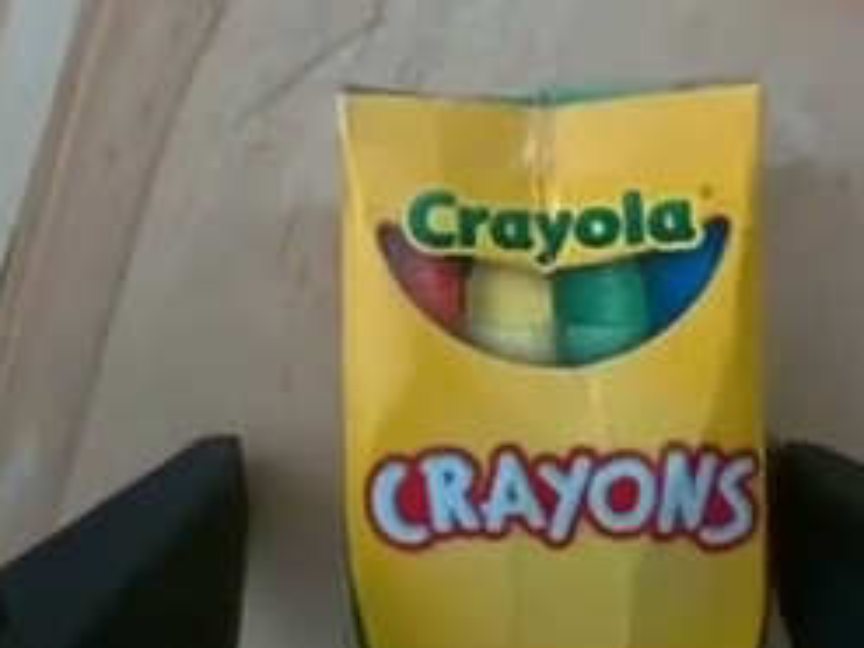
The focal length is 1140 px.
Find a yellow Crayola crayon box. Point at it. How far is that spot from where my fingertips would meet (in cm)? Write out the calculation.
Where the fingertips would meet: pixel (501, 501), depth ≈ 11.0 cm
Yellow Crayola crayon box: pixel (547, 218), depth ≈ 8.1 cm
Forward = object depth - fingertip depth = 8.1 - 11.0 = -2.9 cm
Right of the fingertips ≈ 0.1 cm
Down from the fingertips ≈ -2.5 cm
Total distance = sqrt(forward^2 + right^2 + down^2) = sqrt((-2.9)^2 + 0.1^2 + (-2.5)^2) = 3.8 cm
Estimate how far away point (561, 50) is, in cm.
10.0
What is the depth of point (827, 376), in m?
0.10
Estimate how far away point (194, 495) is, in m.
0.09
